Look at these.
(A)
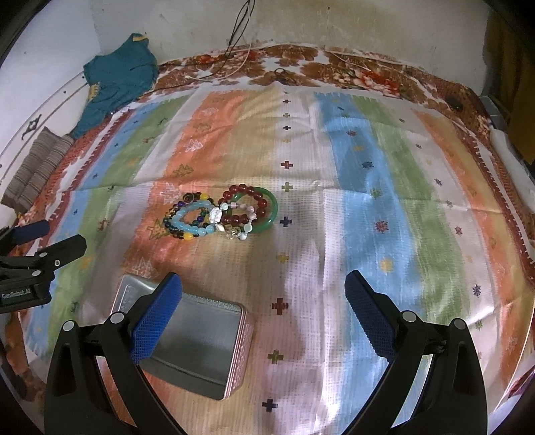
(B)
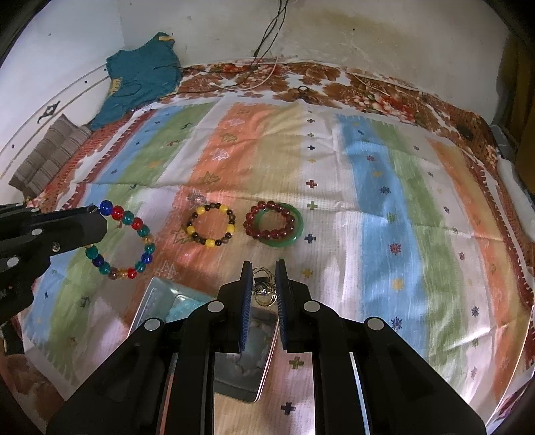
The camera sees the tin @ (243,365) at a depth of 7.5 inches.
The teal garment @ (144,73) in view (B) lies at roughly 24.7 inches from the camera.
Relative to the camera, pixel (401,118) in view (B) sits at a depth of 21.8 inches.
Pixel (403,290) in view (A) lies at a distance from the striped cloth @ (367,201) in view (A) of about 5.6 inches.
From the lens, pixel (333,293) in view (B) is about 9.4 inches away.
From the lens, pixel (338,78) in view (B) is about 25.3 inches away.
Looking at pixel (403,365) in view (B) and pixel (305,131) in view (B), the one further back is pixel (305,131) in view (B).
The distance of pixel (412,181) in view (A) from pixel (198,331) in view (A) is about 16.4 inches.
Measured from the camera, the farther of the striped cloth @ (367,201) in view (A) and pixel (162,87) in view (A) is pixel (162,87) in view (A).
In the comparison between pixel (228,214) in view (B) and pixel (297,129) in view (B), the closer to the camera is pixel (228,214) in view (B).
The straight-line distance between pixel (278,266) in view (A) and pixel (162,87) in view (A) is 31.9 inches.
